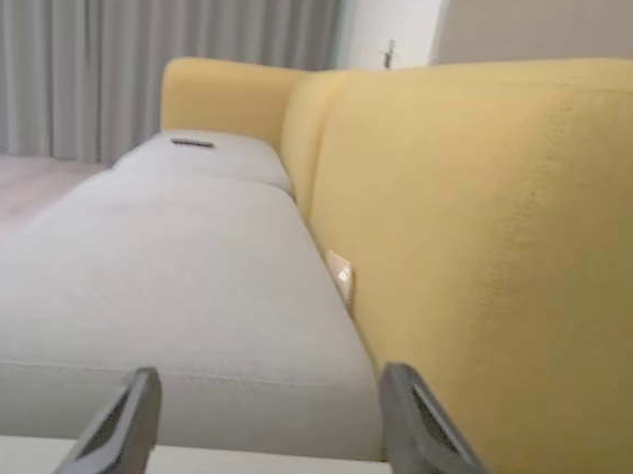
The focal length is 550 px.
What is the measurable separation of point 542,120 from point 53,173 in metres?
3.145

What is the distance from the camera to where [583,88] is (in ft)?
1.647

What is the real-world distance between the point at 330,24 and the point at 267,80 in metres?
1.082

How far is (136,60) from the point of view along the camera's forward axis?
11.593 ft

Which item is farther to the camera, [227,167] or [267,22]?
[267,22]

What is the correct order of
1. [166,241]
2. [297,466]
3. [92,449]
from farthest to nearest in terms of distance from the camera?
1. [166,241]
2. [297,466]
3. [92,449]

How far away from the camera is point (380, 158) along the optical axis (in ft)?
2.931

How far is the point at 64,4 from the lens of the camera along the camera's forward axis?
133.38 inches

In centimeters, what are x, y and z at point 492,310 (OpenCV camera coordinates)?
(15.9, 6.8, 50.7)

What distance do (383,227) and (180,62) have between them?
2.364m

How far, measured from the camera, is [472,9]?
4.990 feet

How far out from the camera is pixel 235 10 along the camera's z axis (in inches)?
139.85

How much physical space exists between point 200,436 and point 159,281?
0.233 m

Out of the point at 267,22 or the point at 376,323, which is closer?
the point at 376,323

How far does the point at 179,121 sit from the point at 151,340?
8.023 ft

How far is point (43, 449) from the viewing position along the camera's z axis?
1.166 feet

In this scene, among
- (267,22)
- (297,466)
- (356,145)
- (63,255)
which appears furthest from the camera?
(267,22)

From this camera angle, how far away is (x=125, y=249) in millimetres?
782

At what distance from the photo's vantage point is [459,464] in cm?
8.0

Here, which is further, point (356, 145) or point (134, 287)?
point (356, 145)

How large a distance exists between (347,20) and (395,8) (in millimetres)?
1134

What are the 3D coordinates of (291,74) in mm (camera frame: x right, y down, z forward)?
(-133, -771, 2829)

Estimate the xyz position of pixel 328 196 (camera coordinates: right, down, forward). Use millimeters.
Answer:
(25, -89, 1297)
